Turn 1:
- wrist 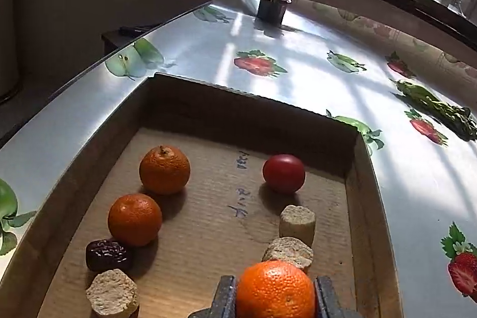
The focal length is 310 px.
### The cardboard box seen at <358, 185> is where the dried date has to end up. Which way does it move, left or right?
right

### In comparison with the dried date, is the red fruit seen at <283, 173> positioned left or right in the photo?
right

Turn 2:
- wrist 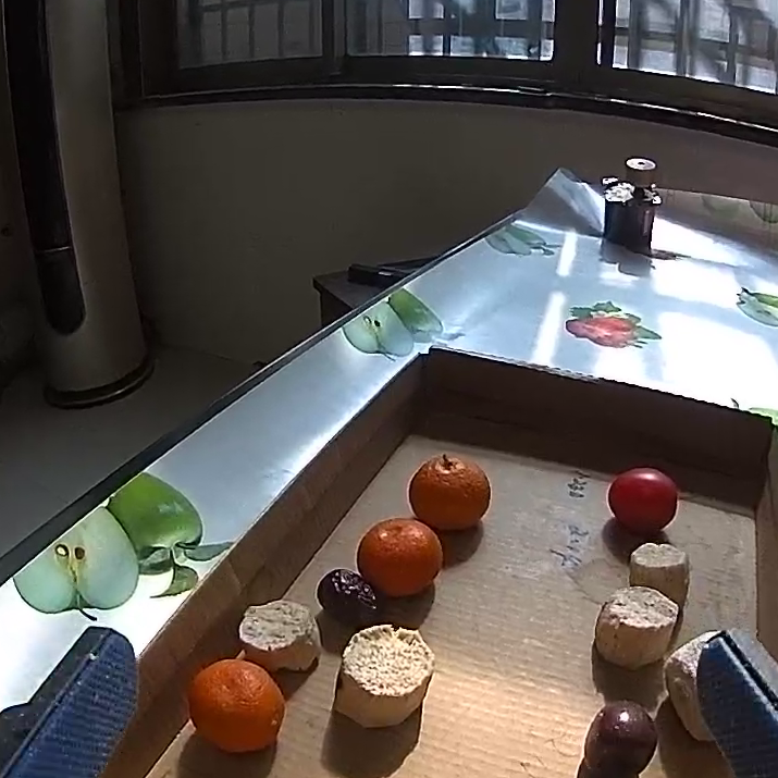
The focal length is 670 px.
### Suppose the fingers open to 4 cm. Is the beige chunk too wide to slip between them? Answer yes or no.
no

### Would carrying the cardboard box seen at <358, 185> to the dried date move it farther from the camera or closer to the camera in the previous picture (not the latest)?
closer

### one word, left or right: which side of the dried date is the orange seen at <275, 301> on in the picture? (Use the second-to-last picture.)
right

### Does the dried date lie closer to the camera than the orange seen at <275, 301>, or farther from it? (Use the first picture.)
farther

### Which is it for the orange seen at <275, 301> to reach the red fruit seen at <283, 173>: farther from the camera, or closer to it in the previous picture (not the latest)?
farther

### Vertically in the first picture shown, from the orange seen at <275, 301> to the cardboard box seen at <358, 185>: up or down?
up

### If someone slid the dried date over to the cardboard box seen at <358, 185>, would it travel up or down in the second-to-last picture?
up

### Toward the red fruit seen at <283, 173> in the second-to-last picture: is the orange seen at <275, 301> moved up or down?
up

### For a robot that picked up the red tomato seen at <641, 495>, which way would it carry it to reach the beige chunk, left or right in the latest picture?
left

